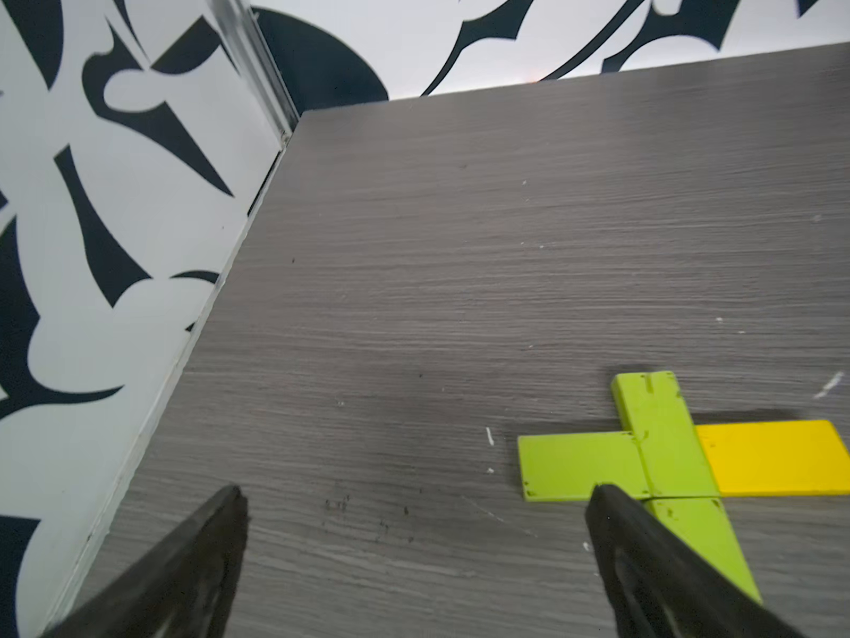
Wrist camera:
the lime green building block at (x=697, y=521) left-right relation to gripper: right
remaining gripper advance to the lime green building block at (x=697, y=521): 4 centimetres
